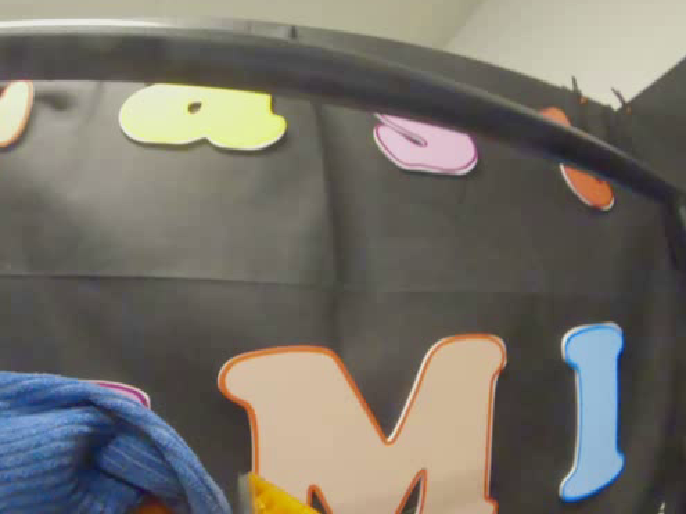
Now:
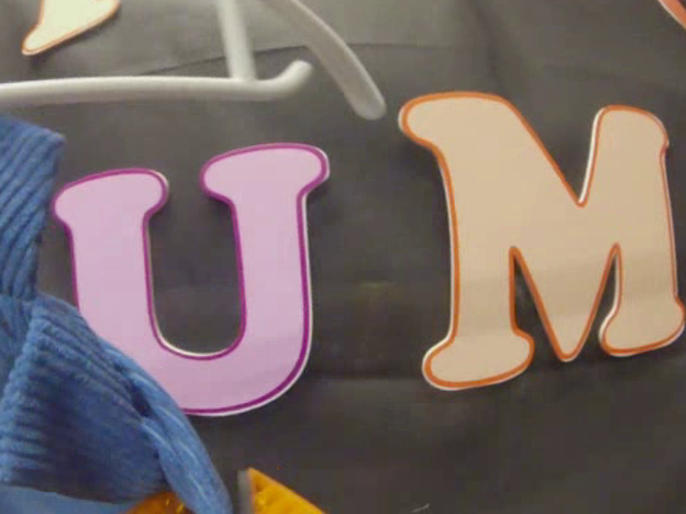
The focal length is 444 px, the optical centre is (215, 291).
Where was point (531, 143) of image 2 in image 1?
[348, 392]
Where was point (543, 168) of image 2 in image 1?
[356, 414]
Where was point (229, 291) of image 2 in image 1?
hidden
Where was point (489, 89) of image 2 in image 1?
[318, 337]
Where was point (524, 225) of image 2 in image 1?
[326, 466]
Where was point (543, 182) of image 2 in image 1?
[354, 427]
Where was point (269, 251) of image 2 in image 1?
hidden
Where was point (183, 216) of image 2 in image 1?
hidden
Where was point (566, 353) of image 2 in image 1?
out of view
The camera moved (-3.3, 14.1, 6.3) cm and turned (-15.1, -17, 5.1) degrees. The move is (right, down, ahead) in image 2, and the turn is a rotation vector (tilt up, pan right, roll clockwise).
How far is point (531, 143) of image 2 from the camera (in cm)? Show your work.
In image 1: (348, 392)
Lens distortion: too large to triangulate
Depth by eye ≈ 30.3 cm
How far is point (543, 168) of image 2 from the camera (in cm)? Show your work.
In image 1: (356, 414)
Lens distortion: too large to triangulate
Depth by eye ≈ 30.2 cm
